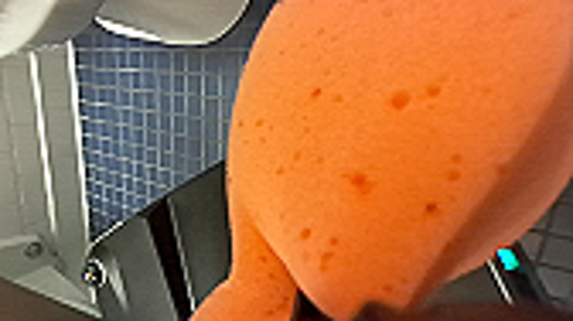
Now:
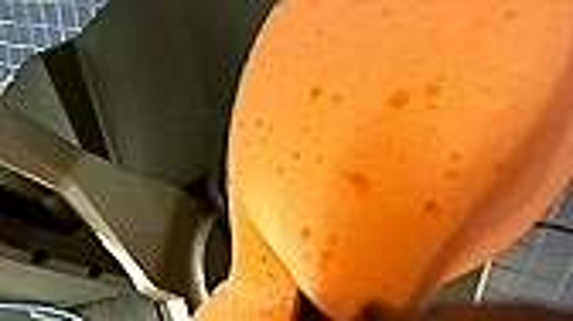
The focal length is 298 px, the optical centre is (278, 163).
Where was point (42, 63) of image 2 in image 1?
[146, 221]
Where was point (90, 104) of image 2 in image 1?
[176, 249]
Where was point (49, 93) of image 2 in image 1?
[149, 243]
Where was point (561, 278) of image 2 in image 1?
out of view
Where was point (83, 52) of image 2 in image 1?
[174, 208]
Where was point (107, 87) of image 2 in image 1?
[191, 238]
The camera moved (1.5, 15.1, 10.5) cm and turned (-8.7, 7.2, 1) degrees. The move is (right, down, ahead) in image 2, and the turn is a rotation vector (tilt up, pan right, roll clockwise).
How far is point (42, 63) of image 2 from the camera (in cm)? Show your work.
In image 1: (146, 221)
Lens distortion: small
Corrected for the turn = (146, 221) rotated by (8.7, -7.2, -1) degrees = (102, 180)
Shift in y = 180 - 63 = 117 px
Pixels from centre = 180 - 163 = 17 px
Depth = (focal length * move down - pixels from centre * move ahead) / shift = (298 * 15.1 - 17 * 10.5) / 117 = (4499.8 - 178.5) / 117 = 4321.3 / 117 = 36.9 cm
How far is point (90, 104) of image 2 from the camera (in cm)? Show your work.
In image 1: (176, 249)
Lens distortion: small
Corrected for the turn = (176, 249) rotated by (8.7, -7.2, -1) degrees = (137, 207)
Shift in y = 207 - 104 = 103 px
Pixels from centre = 207 - 163 = 44 px
Depth = (focal length * move down - pixels from centre * move ahead) / shift = (298 * 15.1 - 44 * 10.5) / 103 = (4499.8 - 462) / 103 = 4037.8 / 103 = 39.2 cm
